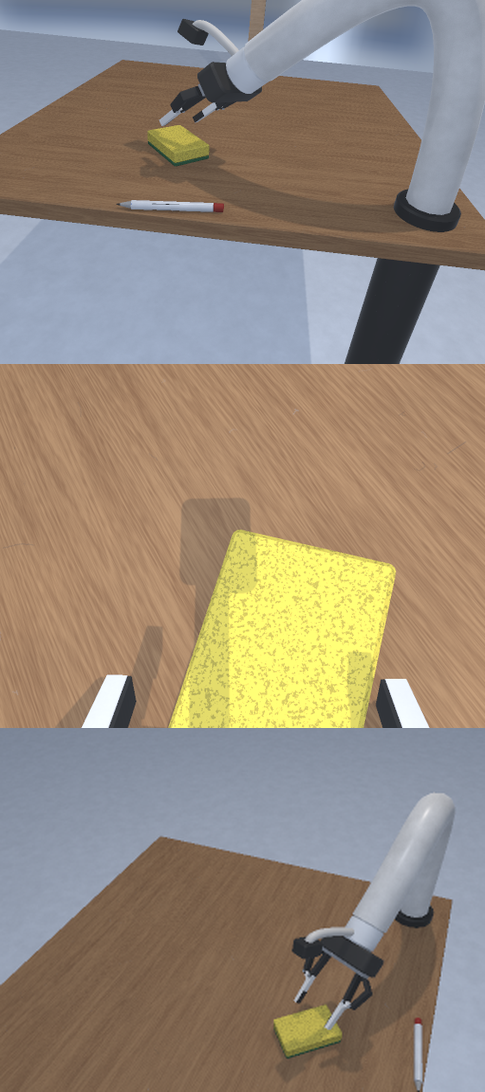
How far does the camera sit from the sponge near [285, 647]?
Answer:
About 15.9 centimetres
Can you measure the sponge near [285, 647] to the surface at [56, 586]?
Answer:
About 13.0 centimetres
Which is farther away in this picture, the surface at [120, 435] or the surface at [334, 481]?
Answer:
The surface at [120, 435]
How far off is the surface at [39, 502] from whoever took this picture?
Answer:
About 23.9 centimetres
